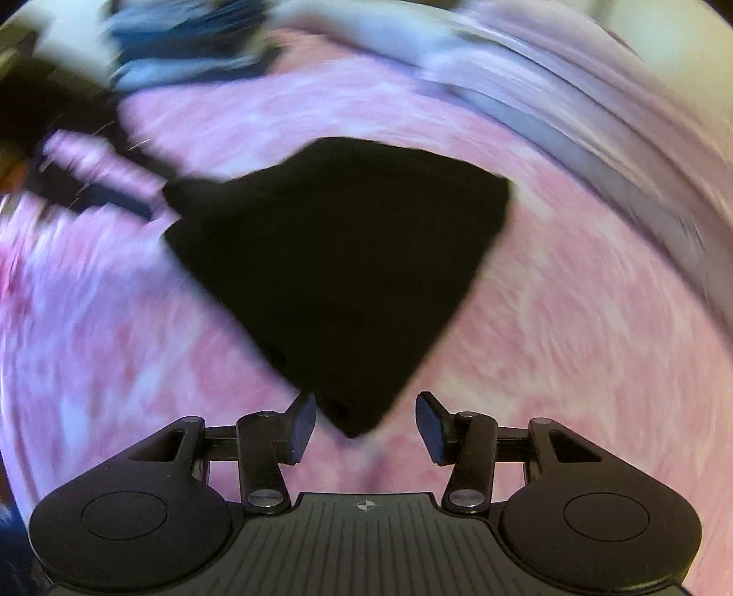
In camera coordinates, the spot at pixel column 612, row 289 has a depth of 12.9 in.
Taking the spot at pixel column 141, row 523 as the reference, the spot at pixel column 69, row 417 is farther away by 5.7 in.
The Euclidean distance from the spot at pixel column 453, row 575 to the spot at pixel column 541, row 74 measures 25.1 in.
